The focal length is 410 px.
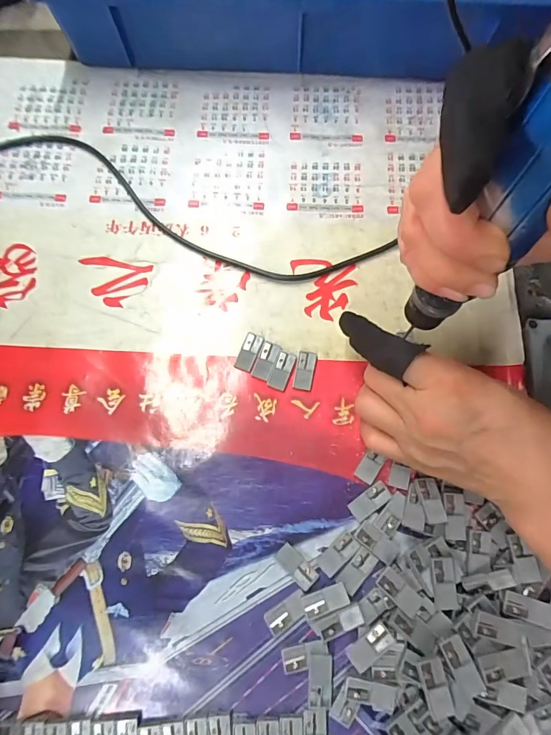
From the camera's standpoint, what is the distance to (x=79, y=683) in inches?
9.55

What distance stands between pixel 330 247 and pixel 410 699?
0.301 meters

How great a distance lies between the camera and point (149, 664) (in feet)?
0.806

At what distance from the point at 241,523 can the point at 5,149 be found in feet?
1.203

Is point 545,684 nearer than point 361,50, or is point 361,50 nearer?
point 545,684

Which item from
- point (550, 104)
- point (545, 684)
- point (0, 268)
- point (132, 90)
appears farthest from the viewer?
point (132, 90)

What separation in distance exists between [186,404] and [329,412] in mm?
101

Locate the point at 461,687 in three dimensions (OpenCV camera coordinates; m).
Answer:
(0.102, 0.176, 0.224)

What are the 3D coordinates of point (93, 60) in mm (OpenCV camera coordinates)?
(-165, -279, 371)

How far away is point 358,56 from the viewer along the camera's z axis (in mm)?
346

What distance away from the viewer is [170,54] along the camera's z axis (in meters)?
0.354

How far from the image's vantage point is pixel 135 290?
31.6 cm

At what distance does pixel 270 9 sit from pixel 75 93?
189mm

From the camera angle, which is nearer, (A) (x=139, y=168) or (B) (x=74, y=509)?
(B) (x=74, y=509)

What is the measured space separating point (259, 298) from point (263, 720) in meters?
0.268

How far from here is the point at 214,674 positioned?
0.243m

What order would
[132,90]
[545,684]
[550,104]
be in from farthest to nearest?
[132,90] → [545,684] → [550,104]

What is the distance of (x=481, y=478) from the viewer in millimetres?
228

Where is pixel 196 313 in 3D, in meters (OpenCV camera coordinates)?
(-0.060, -0.041, 0.309)

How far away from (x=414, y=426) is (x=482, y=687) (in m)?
0.146

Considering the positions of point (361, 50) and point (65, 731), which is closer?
point (65, 731)

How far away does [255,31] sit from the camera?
12.87 inches

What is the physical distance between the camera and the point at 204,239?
0.326 meters
